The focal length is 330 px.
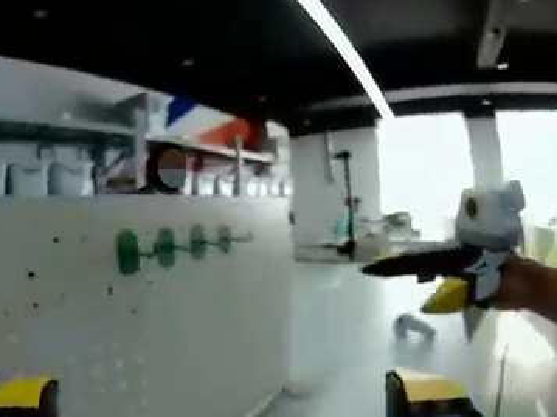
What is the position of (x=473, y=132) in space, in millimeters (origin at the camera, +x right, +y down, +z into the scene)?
(3240, -1244, 4611)

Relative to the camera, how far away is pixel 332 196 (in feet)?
16.547

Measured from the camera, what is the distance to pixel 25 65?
6.499 ft

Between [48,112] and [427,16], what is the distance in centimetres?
383.0

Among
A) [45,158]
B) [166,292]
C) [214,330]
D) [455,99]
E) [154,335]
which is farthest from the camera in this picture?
[455,99]

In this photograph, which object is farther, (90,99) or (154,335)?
(90,99)

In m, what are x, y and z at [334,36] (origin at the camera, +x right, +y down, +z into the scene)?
(0.546, -1.505, 2.608)

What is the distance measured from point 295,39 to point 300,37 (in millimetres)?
53

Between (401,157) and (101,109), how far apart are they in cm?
445.0

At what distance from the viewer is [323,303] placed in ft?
3.902

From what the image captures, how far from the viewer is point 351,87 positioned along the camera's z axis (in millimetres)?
4501

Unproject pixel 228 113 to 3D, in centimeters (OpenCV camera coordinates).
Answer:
(-67.1, -134.4, 450.5)

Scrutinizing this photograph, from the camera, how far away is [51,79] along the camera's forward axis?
87.85 inches

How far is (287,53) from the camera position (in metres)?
3.435

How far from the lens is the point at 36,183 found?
170.9 cm

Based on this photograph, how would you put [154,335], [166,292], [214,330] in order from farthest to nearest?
[214,330], [166,292], [154,335]

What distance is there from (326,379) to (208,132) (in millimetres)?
3913

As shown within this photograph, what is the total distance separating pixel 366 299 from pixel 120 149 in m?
2.737

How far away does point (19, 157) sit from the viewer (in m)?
1.973

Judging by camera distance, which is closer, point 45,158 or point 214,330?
point 214,330

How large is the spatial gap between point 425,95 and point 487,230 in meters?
5.011

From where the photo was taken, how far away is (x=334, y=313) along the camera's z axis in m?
1.057

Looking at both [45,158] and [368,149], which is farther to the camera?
[368,149]
